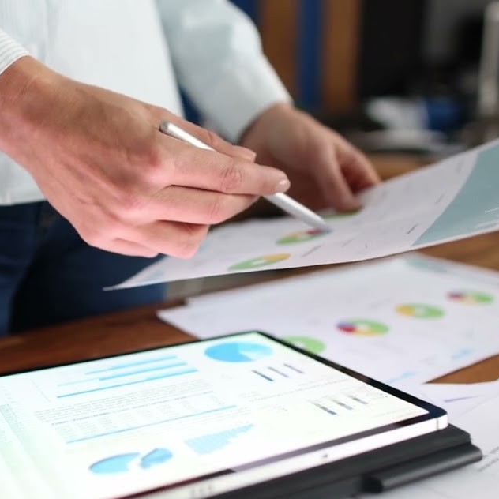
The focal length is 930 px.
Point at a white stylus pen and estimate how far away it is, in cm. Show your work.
Position in the image: (275, 198)
Edge pixels: (163, 123), (328, 229)
Span in the image = √((328 − 163)² + (229 − 123)²) = 196 px
Physical span ≈ 10.4 cm
Distance = focal length × physical span ÷ span in the image = 930 × 10.4 ÷ 196 = 49.3 cm
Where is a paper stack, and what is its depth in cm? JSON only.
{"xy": [395, 313], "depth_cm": 55.9}
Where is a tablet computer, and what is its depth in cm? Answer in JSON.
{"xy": [92, 448], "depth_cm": 35.6}
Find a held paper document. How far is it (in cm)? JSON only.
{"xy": [442, 198], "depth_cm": 49.2}
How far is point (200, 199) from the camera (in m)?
0.416
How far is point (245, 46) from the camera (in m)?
0.648
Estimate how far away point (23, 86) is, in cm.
41.1
